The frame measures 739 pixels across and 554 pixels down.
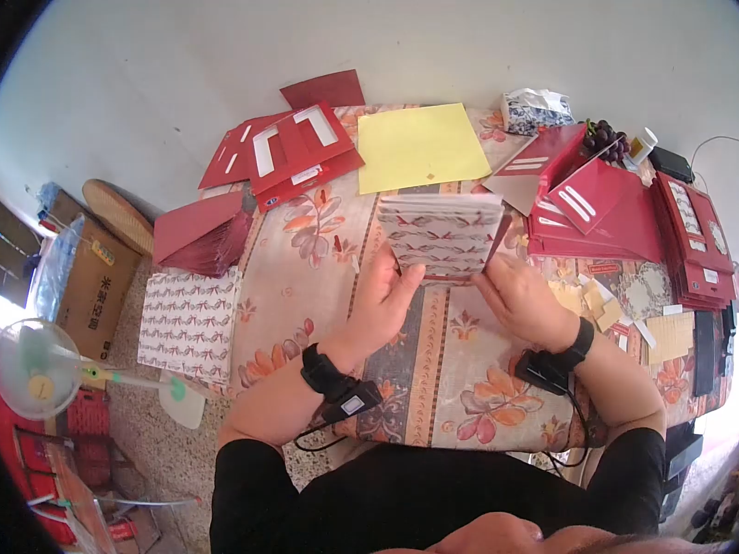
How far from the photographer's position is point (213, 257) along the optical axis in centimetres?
36.7

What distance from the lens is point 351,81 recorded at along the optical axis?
0.474 m

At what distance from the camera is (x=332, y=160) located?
0.461 metres

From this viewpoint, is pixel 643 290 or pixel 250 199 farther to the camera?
pixel 250 199

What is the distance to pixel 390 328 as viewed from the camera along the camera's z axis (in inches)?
11.16

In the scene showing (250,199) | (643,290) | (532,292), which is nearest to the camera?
(532,292)

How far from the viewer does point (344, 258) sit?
0.400 meters

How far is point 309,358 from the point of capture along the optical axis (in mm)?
297

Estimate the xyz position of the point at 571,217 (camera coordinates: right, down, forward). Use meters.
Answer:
(0.294, -0.086, 0.333)

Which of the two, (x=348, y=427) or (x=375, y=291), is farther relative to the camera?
(x=348, y=427)

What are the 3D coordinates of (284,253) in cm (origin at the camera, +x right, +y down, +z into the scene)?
(-13.1, -3.6, 42.4)

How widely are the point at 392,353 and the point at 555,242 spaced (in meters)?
0.272

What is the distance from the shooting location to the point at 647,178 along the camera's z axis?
1.104ft

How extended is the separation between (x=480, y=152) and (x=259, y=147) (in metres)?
0.422

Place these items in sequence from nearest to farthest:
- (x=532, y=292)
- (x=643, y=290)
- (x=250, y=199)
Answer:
(x=532, y=292)
(x=643, y=290)
(x=250, y=199)

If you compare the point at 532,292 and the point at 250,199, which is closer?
the point at 532,292

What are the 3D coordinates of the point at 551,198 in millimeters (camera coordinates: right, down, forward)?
(274, -118, 355)

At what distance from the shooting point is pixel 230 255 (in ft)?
1.330

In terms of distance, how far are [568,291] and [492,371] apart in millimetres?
148

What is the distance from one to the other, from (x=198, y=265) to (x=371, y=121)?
15.98 inches

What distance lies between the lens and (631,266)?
0.983ft

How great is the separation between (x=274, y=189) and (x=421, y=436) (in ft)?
1.452

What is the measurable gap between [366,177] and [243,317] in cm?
29.2
